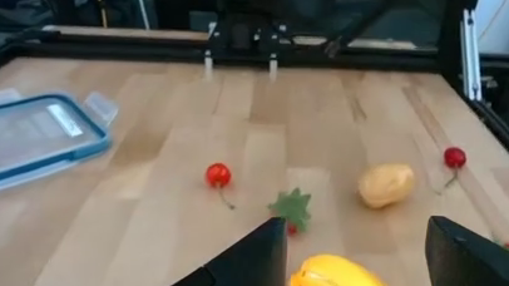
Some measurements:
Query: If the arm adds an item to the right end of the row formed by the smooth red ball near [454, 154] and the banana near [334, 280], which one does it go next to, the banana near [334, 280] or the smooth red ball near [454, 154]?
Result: the smooth red ball
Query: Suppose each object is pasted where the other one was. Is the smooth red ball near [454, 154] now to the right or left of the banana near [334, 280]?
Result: left
